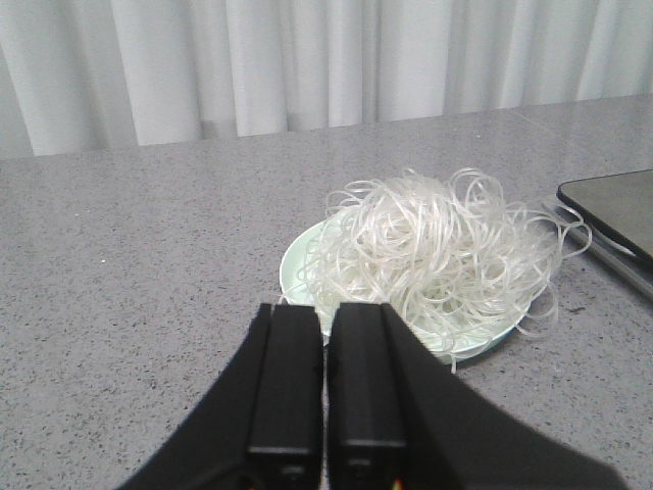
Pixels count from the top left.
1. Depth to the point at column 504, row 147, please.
~63.4 centimetres
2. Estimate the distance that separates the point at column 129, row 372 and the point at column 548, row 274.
~27.6 centimetres
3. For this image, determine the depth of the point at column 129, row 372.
~32.0 centimetres
